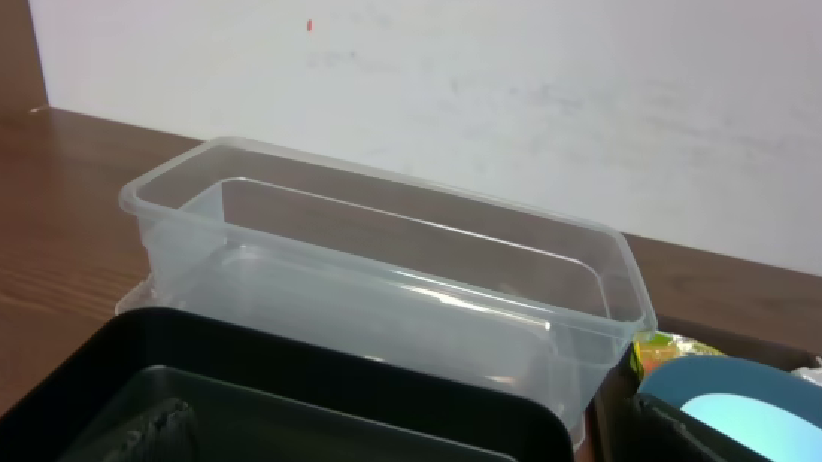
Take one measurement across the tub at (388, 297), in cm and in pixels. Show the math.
True size ~ 30.1 cm
Opposite edges: (133, 181), (625, 348)
Size in the image = sqrt((625 - 133)**2 + (348 - 181)**2) = 520 px
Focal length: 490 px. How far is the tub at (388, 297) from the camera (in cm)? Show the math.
Depth = focal length * true size / size in the image = 490 * 30.1 / 520 = 28.4 cm
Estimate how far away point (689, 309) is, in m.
0.485
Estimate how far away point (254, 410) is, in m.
0.289
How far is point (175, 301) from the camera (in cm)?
31.5
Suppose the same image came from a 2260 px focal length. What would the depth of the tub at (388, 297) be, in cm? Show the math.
Depth = focal length * true size / size in the image = 2260 * 30.1 / 520 = 130.8 cm
